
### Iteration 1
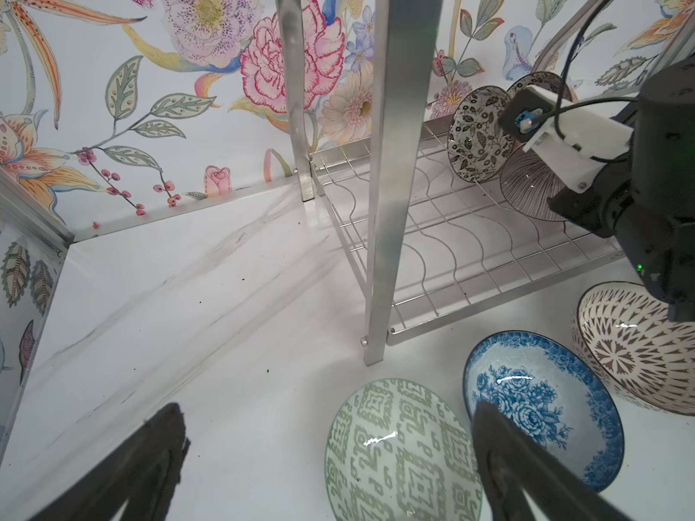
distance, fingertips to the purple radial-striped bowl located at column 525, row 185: 0.393 m

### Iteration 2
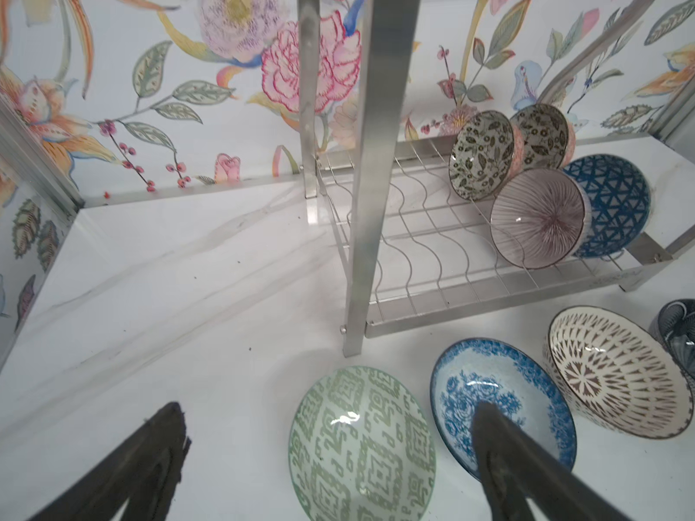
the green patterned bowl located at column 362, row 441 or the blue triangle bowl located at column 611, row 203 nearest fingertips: the green patterned bowl

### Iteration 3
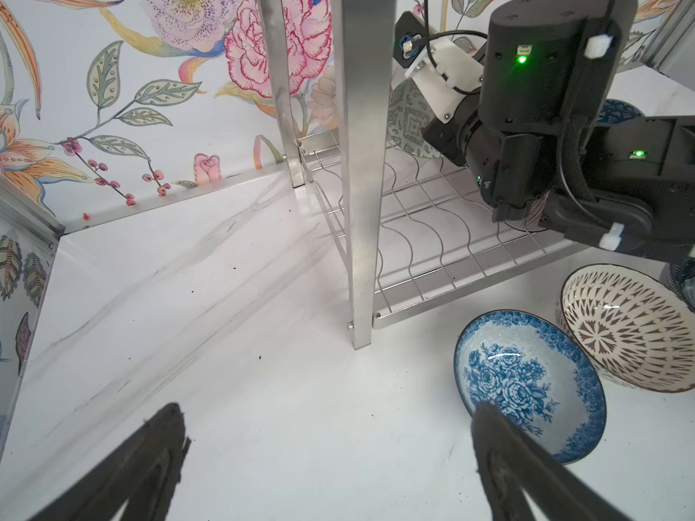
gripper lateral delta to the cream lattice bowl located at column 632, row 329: 0.315 m right
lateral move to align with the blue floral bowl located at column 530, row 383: 0.201 m right
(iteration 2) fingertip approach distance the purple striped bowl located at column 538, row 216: 0.292 m

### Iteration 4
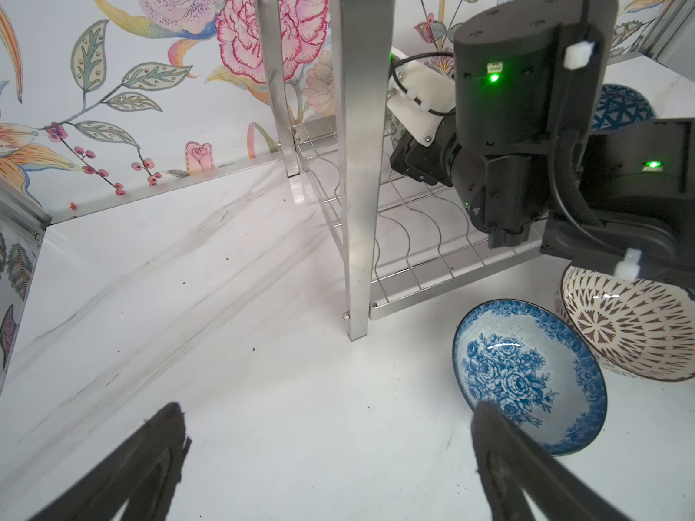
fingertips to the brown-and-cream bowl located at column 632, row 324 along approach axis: 0.168 m
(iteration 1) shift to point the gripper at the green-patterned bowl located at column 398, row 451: 0.069 m right; 0.196 m down
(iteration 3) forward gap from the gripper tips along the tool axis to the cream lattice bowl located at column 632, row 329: 0.170 m
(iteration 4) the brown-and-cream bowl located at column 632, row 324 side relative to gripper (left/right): right
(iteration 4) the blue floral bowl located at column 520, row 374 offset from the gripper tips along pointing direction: 0.142 m
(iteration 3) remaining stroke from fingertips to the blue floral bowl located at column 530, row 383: 0.140 m
